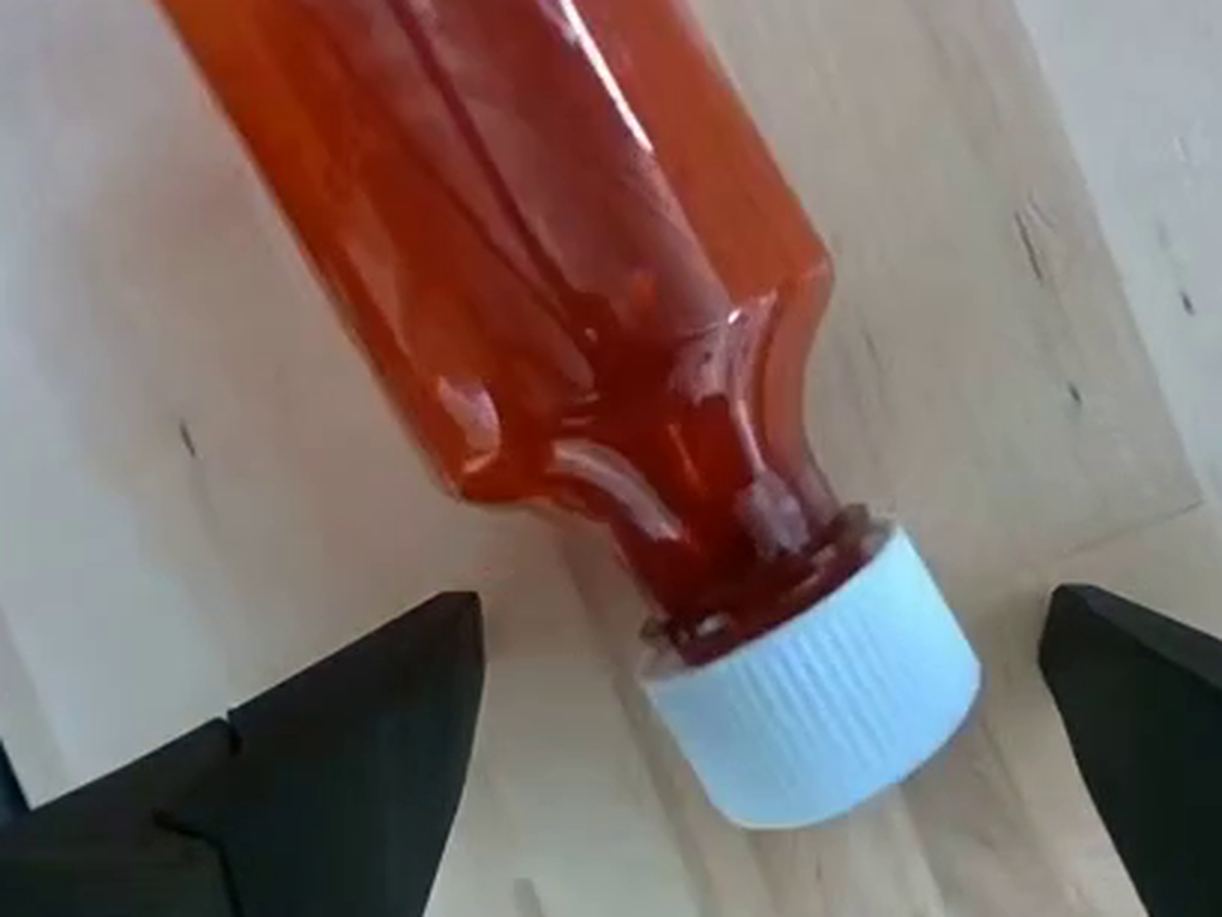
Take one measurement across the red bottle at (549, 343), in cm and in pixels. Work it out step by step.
Actual size: about 4.5 cm
Endpoints: (411, 425), (795, 200)
Apparent size = sqrt((795 - 411)^2 + (425 - 200)^2) = 445 px
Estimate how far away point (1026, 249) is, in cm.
11.0
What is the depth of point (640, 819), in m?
0.116
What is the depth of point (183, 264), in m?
0.114
